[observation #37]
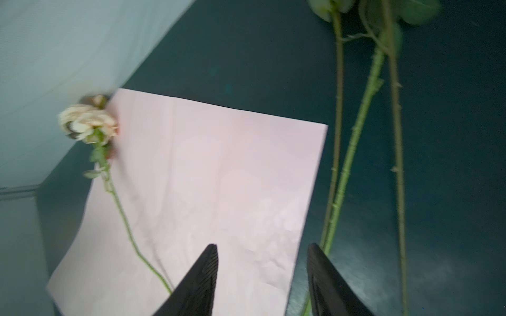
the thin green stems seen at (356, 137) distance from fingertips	173 mm
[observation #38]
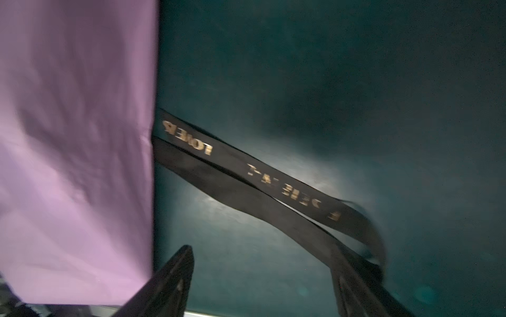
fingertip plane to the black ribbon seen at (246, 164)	89 mm
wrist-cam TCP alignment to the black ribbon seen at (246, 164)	left by 11 mm; up by 1 mm
